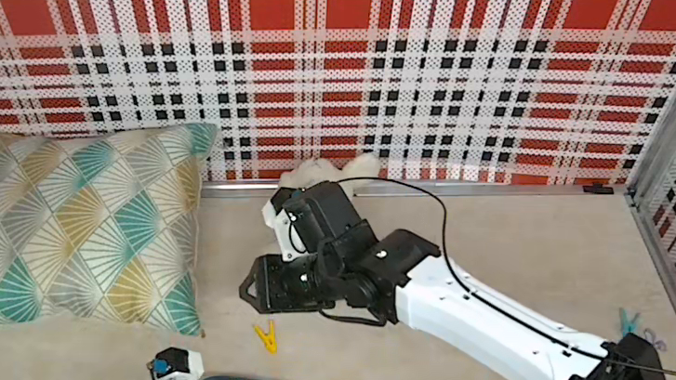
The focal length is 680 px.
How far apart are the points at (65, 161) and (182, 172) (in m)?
0.179
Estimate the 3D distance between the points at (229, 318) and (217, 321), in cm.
2.0
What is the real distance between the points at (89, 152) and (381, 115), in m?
0.498
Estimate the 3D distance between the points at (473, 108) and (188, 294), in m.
0.597
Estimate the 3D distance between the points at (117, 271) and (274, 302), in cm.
27.8
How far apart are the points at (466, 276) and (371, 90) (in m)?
0.606
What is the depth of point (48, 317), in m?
0.958
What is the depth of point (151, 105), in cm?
116.3
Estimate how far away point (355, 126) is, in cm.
121.2
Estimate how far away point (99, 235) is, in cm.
95.7
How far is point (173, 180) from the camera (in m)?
1.063
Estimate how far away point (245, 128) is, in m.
1.206
